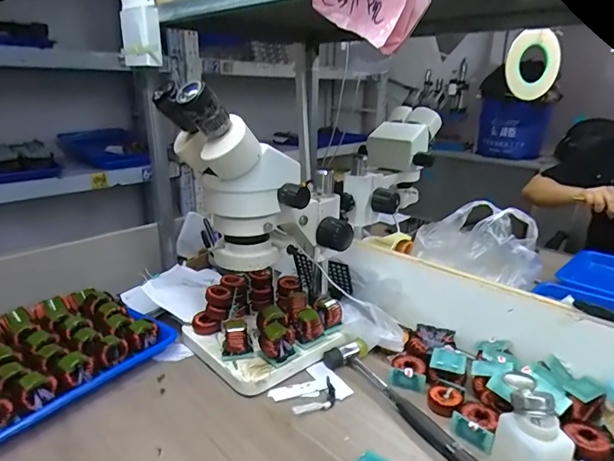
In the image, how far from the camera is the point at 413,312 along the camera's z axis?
74.0cm

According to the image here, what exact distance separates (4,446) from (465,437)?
55.4cm

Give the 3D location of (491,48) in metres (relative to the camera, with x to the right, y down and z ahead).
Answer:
(0.922, -0.907, 2.099)

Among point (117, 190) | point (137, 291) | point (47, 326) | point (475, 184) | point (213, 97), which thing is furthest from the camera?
point (475, 184)

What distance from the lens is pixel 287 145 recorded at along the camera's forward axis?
2.22m

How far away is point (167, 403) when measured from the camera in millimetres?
575

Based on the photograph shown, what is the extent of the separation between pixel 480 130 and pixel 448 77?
1.300ft

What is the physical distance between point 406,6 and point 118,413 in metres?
0.59

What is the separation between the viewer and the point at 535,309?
60.0cm

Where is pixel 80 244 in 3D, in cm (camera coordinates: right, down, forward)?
(-42.8, 2.6, 79.9)

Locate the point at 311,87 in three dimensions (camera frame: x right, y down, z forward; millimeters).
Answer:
(13, -379, 1116)

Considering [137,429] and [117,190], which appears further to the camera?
[117,190]

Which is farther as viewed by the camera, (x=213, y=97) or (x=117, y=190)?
(x=117, y=190)

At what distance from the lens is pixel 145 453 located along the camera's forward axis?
491 mm

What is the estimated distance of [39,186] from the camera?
1332 mm

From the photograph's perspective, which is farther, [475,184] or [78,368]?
[475,184]

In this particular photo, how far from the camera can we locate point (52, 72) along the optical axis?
1.41 m

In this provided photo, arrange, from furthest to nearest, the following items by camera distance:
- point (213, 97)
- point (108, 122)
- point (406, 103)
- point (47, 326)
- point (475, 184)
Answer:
point (475, 184) > point (108, 122) > point (406, 103) > point (47, 326) > point (213, 97)

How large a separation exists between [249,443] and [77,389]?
0.797 feet

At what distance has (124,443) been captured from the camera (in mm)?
503

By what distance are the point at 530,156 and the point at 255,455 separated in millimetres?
2076

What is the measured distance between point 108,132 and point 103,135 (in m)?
0.03

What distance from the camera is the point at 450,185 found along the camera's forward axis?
90.74 inches
